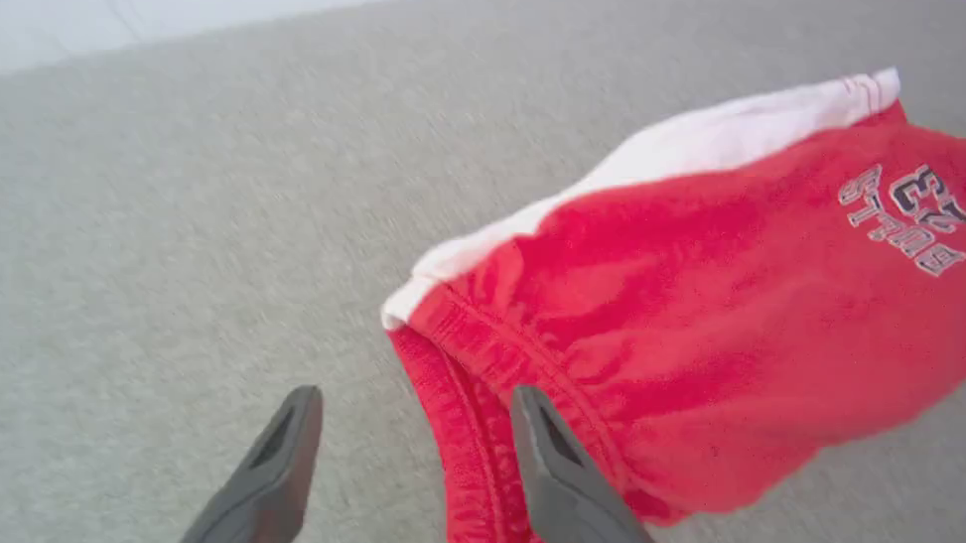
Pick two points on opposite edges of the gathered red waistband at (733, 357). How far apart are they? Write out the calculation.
Real size ≈ 15.0 cm
Endpoints: (624, 146), (793, 472)
Apparent size = √((793 - 624)² + (472 - 146)²) = 367 px
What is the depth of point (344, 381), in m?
0.180
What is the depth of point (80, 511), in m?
0.157
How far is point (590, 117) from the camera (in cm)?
25.9
